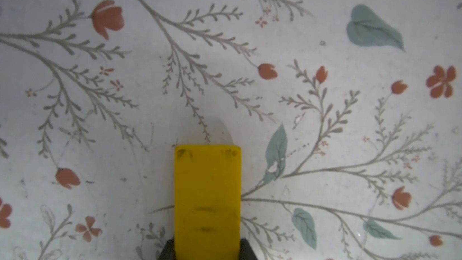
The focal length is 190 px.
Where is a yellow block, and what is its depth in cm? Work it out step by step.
Pixel: (208, 166)
Edge pixels: (175, 228), (239, 228)
Span in pixels = 239 - 175 = 64 px
Actual span ≈ 2.7 cm
Distance = focal length · actual span / span in pixels = 190 · 2.7 / 64 = 8.0 cm
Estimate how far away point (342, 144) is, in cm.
9.7
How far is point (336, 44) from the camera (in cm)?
9.3
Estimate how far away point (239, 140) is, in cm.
9.4
